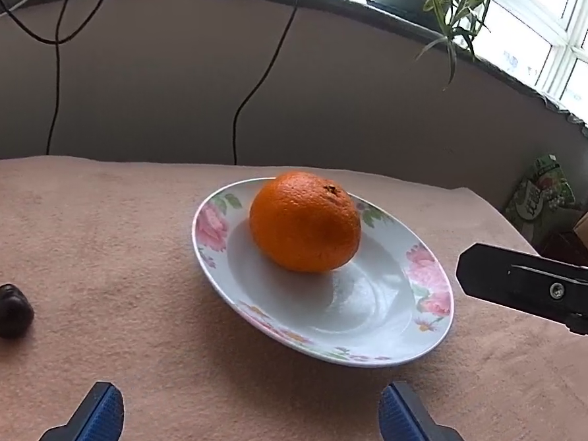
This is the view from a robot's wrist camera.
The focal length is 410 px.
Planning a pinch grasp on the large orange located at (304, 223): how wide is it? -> 7.0 cm
